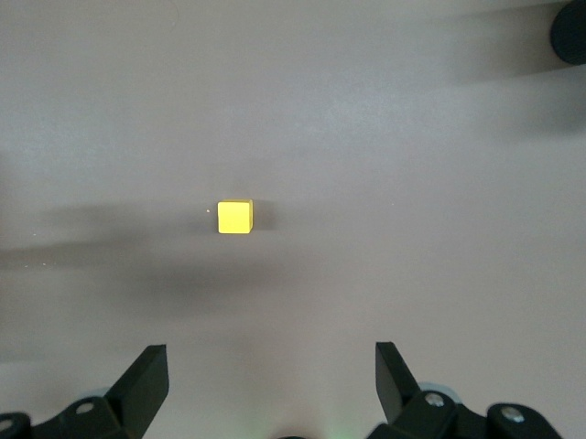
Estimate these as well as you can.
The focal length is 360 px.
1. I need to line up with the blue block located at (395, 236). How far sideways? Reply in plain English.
I can't find the blue block in this picture.
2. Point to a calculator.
I can't see the calculator here.
